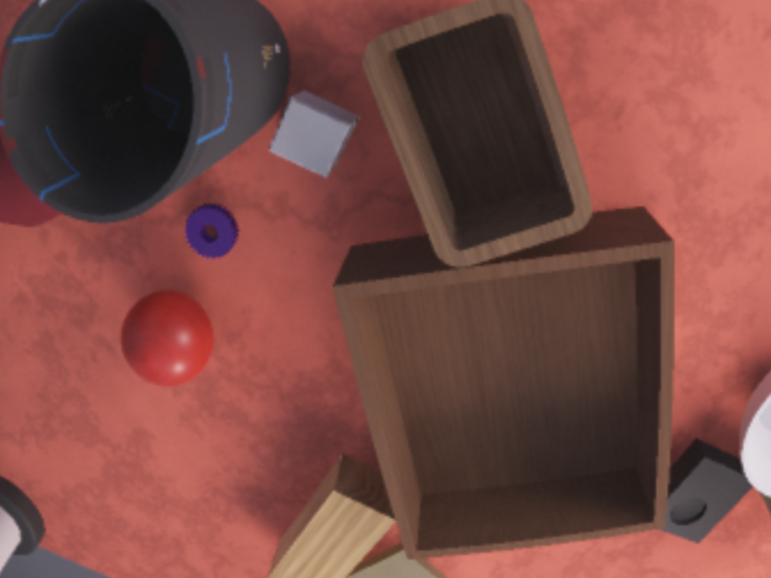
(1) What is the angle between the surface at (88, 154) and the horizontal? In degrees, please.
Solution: 90
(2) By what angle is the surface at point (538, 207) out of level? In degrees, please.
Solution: 90
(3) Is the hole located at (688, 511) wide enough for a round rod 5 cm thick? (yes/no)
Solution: no
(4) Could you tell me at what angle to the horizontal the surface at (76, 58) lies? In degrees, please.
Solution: 89
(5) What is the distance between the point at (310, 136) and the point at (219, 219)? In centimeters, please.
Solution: 8
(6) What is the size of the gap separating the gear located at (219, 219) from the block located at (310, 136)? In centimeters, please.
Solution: 5
